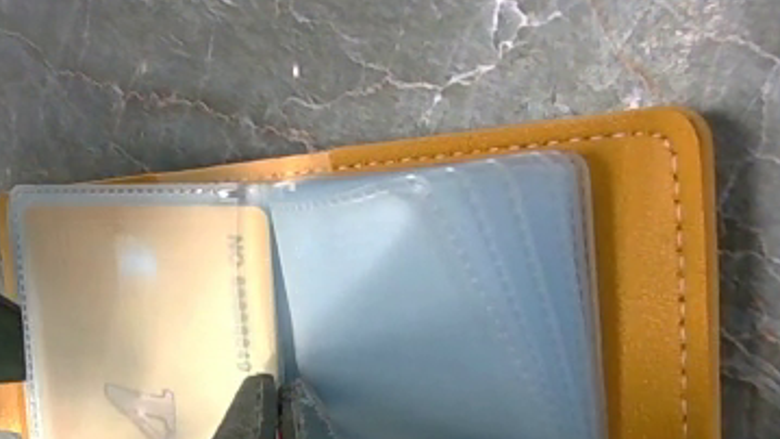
How far are the tips of the gripper jaws from the gold card (metres)?
0.031 m
